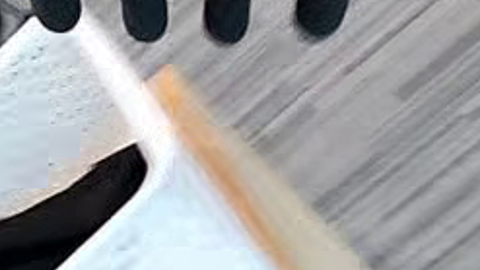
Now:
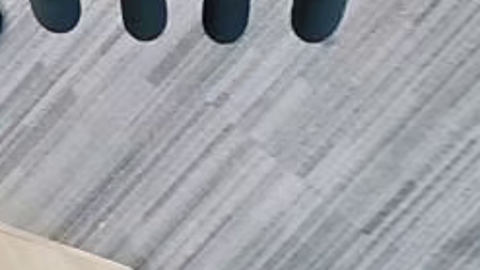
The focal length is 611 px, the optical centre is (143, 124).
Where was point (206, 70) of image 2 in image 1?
[462, 86]
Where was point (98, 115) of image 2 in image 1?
[339, 125]
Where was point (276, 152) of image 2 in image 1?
out of view
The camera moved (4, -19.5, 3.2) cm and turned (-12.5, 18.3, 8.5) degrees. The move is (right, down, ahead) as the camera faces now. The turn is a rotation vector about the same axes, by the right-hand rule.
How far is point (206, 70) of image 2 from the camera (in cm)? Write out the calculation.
Match in image 1: (462, 86)
Lens distortion: small
With the camera's turn undone = (462, 86) rotated by (12.5, -18.3, -8.5) degrees = (233, -72)
Shift in y = -72 - 70 = -142 px
Pixels from centre = -72 - 124 = -196 px
Depth = (focal length * move down - pixels from centre * move ahead) / shift = (611 * (-19.5) - (-196) * 3.2) / (-142) = (-11914.5 - (-627.2)) / (-142) = -11287.3 / (-142) = 79.5 cm
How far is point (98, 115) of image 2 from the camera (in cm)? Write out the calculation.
Match in image 1: (339, 125)
Lens distortion: small
With the camera's turn undone = (339, 125) rotated by (12.5, -18.3, -8.5) degrees = (128, -22)
Shift in y = -22 - 115 = -137 px
Pixels from centre = -22 - 124 = -146 px
Depth = (focal length * move down - pixels from centre * move ahead) / shift = (611 * (-19.5) - (-146) * 3.2) / (-137) = (-11914.5 - (-467.2)) / (-137) = -11447.3 / (-137) = 83.6 cm
